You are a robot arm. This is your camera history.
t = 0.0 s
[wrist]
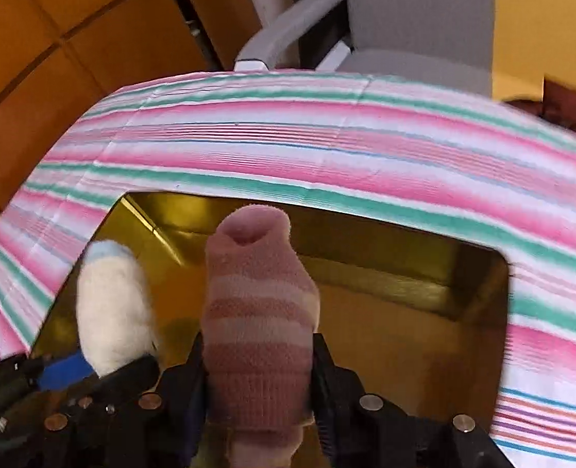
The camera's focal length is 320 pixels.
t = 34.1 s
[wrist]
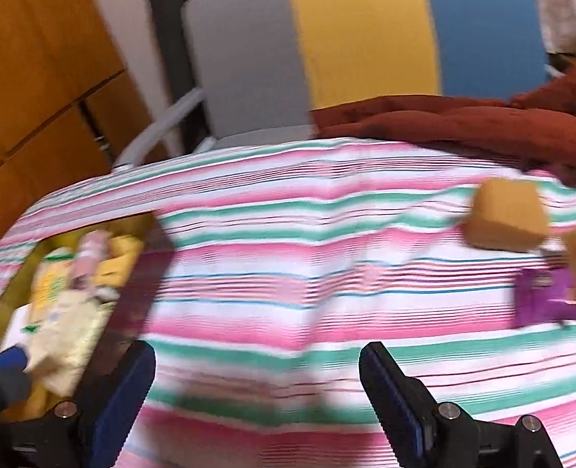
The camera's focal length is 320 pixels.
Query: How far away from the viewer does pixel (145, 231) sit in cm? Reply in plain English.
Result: The depth of pixel (145, 231) is 34.7 cm.
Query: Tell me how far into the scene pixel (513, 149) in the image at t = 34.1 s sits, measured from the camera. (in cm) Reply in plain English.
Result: The depth at pixel (513, 149) in the image at t = 34.1 s is 30.2 cm.
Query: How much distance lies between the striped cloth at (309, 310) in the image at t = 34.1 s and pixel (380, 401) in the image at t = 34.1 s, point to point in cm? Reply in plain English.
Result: As the crow flies, the striped cloth at (309, 310) in the image at t = 34.1 s to pixel (380, 401) in the image at t = 34.1 s is 17.6 cm.
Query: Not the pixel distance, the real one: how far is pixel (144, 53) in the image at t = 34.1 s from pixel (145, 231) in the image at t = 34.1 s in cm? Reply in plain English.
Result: The distance from pixel (144, 53) in the image at t = 34.1 s to pixel (145, 231) in the image at t = 34.1 s is 128.0 cm.
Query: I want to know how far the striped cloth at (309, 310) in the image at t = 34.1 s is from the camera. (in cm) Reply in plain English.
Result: The estimated depth of the striped cloth at (309, 310) in the image at t = 34.1 s from the camera is 25.9 cm.
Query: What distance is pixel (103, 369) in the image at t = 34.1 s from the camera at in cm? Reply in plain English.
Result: Pixel (103, 369) in the image at t = 34.1 s sits 20.9 cm from the camera.
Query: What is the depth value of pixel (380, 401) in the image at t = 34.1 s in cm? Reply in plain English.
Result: From where the picture was taken, pixel (380, 401) in the image at t = 34.1 s is about 8.4 cm away.
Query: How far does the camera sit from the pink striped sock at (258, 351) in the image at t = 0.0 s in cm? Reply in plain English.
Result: The pink striped sock at (258, 351) in the image at t = 0.0 s appears at a camera distance of 8.5 cm.
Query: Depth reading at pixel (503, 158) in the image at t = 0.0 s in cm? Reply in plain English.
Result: In camera coordinates, pixel (503, 158) in the image at t = 0.0 s has a depth of 21.3 cm.
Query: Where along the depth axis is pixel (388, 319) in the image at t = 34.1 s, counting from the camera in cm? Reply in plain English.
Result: The camera sees pixel (388, 319) in the image at t = 34.1 s at a depth of 22.5 cm.
